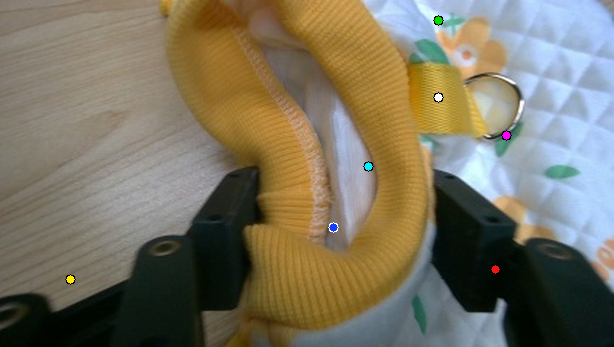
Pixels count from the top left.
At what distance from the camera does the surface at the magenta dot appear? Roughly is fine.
It's about 113 mm away.
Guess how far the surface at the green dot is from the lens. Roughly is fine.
Roughly 122 mm.
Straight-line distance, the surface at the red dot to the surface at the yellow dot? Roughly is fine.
Looks like 119 mm.
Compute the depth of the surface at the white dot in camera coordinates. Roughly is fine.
The depth is 79 mm.
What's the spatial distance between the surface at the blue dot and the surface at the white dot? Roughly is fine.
~42 mm
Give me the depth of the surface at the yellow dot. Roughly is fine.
About 97 mm.
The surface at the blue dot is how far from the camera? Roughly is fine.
Roughly 79 mm from the viewpoint.
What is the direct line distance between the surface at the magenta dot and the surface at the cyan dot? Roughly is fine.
About 68 mm, straight-line.
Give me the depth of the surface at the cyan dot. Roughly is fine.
Roughly 78 mm from the viewpoint.
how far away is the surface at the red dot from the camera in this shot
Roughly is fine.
About 67 mm.
